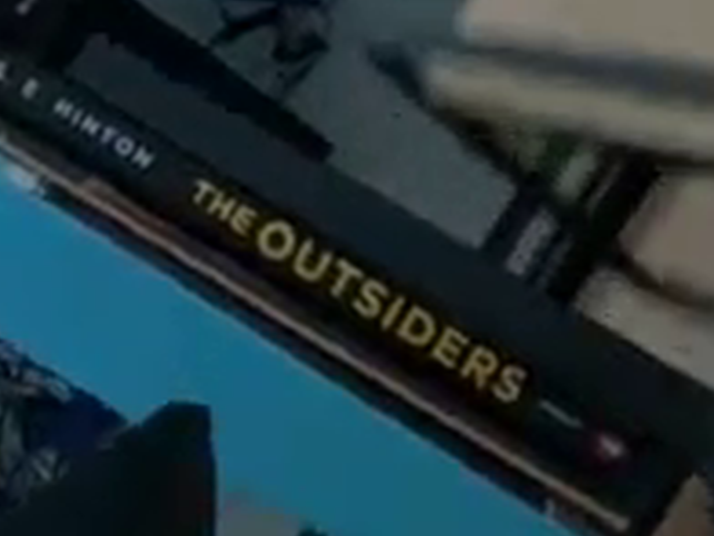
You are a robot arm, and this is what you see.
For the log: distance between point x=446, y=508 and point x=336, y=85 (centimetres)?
They're about 200 centimetres apart.
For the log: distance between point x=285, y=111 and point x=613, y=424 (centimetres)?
They're about 201 centimetres apart.
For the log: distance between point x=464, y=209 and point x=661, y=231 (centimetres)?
They're about 130 centimetres apart.
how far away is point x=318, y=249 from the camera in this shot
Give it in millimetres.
About 308 millimetres.
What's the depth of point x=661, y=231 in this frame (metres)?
The depth is 0.51 metres.
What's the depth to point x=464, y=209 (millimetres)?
It's roughly 1810 millimetres from the lens.
